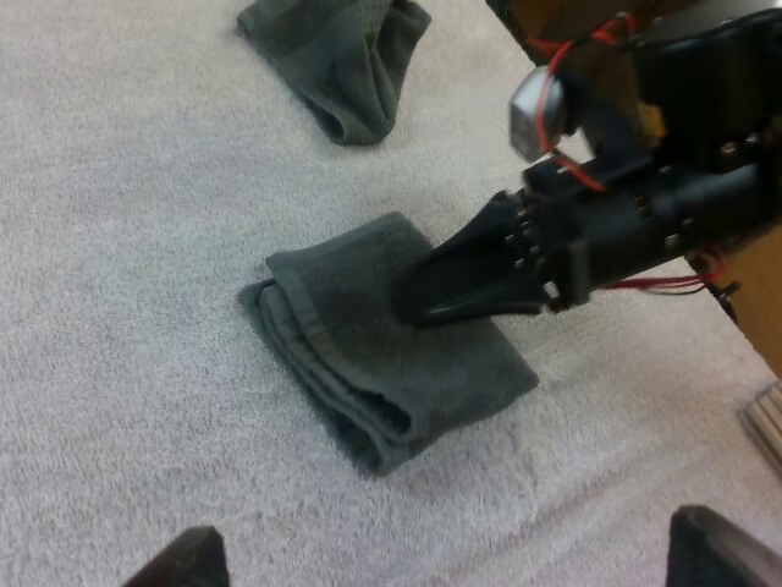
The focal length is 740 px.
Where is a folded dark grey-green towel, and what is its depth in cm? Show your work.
Pixel: (367, 354)
Edges: (316, 246), (453, 428)
Apparent size = sqrt((453 - 316)^2 + (428 - 246)^2) = 228 px
Physical size ≈ 13.0 cm
Distance = focal length * physical size / apparent size = 740 * 13.0 / 228 = 42.2 cm
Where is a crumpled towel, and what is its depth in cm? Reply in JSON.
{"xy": [343, 55], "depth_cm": 50.9}
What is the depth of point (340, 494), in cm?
36.1
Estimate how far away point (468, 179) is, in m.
0.53
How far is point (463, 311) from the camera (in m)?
0.34
